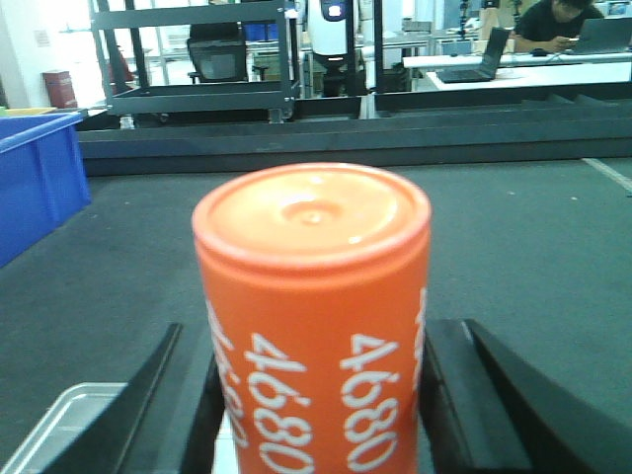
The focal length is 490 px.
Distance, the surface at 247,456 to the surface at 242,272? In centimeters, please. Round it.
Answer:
~4 cm.
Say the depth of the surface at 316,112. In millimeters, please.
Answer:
~1844 mm.
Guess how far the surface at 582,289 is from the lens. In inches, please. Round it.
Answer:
~23 in.
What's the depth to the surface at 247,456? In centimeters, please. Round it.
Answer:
~10 cm.
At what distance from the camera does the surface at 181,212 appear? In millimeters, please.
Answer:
~876 mm.
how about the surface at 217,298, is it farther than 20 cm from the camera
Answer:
No.
